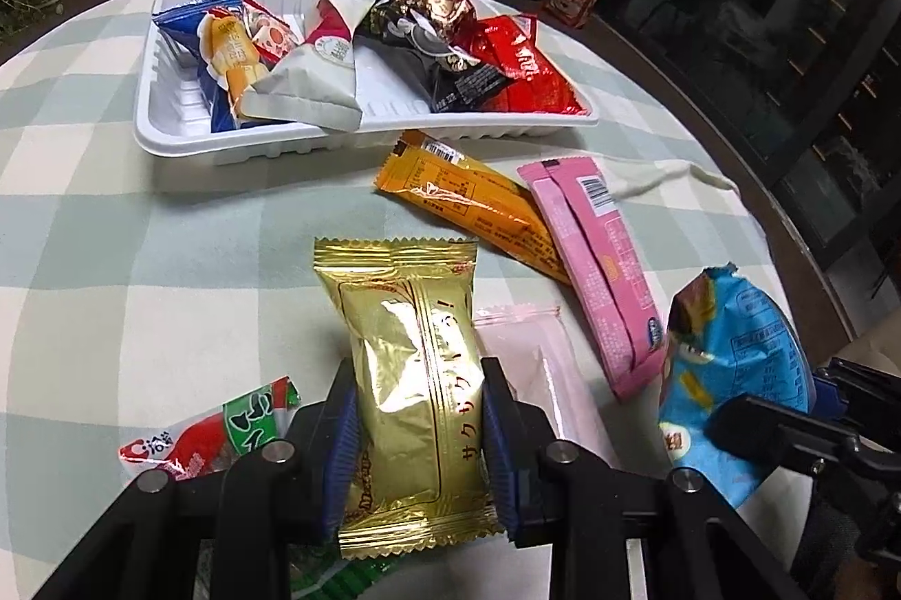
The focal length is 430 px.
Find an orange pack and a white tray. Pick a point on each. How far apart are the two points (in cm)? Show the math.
Orange pack: at (426, 172), depth ≈ 19.2 cm
White tray: at (170, 110), depth ≈ 17.2 cm
Offset across the image ≈ 12.8 cm
Depth offset = 19.2 - 17.2 = 2.0 cm
Total distance = sqrt(offset across the image^2 + depth offset^2) = sqrt(12.8^2 + 2.0^2) = 13.0 cm
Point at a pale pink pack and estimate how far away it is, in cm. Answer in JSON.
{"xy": [578, 209], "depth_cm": 19.5}
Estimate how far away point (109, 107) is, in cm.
17.7
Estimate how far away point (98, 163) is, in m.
0.156
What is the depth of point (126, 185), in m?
0.155
